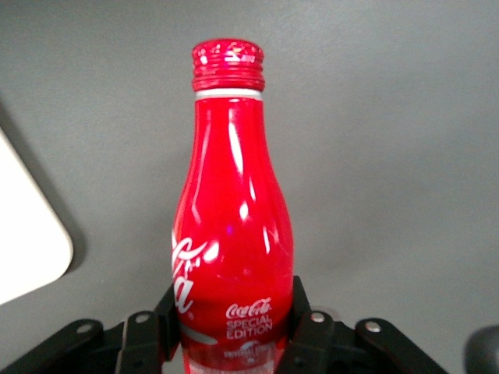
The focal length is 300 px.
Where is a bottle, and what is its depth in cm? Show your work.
Position in the image: (232, 237)
Endpoints: (178, 206), (285, 206)
Apparent size = 285 − 178 = 107 px
True size ≈ 4.1 cm
Distance = focal length × true size / apparent size = 300 × 4.1 / 107 = 11.5 cm
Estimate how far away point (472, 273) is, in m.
0.337
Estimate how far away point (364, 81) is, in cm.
28.0
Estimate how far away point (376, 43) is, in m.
0.274
